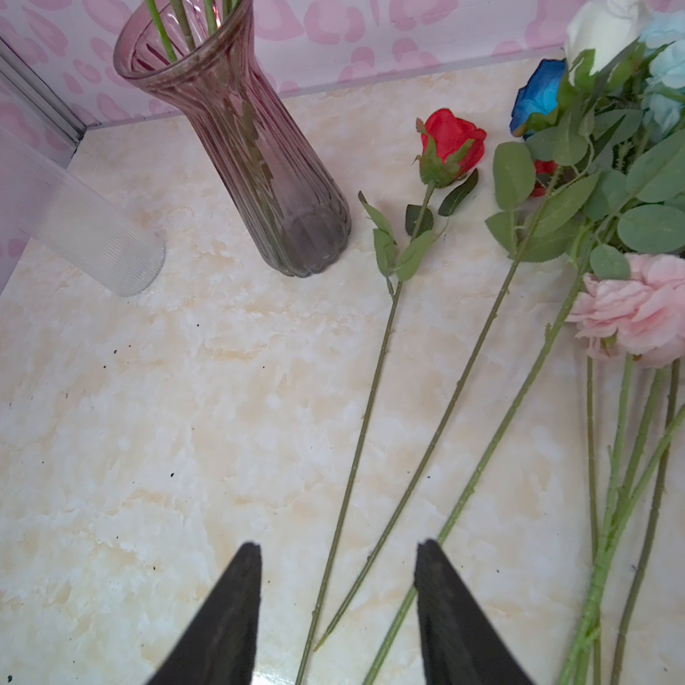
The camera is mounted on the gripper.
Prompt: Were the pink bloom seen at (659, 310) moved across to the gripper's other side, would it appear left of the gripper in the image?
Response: Yes

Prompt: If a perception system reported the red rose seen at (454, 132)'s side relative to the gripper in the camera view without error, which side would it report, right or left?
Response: Right

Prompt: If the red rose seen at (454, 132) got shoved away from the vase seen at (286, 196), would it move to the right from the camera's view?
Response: Yes

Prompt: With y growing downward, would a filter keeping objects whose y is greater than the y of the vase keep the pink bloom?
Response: Yes

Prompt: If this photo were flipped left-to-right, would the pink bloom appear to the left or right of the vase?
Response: Left

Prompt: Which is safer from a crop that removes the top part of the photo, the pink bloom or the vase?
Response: The pink bloom

